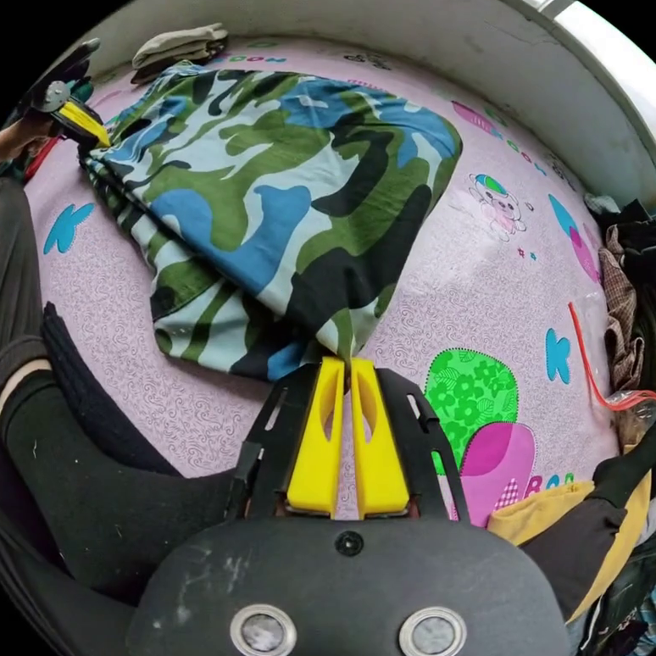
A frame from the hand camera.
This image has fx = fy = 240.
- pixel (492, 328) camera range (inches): 9
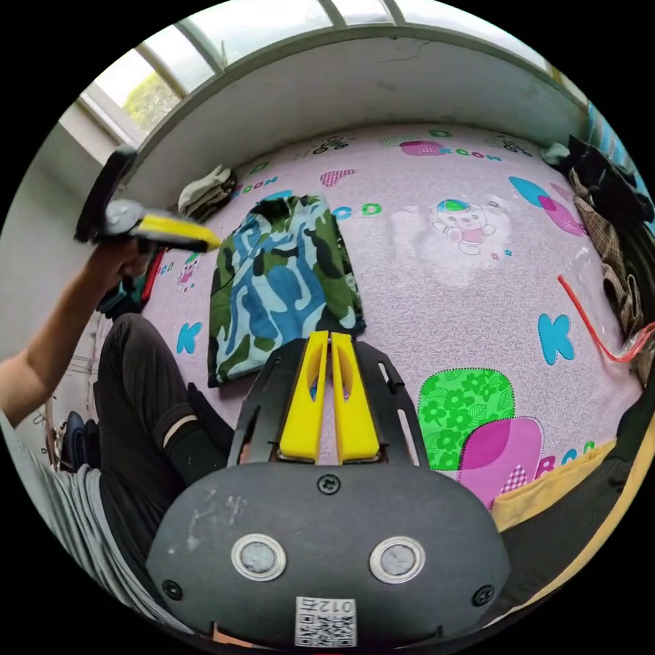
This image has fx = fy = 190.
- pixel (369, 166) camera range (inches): 17
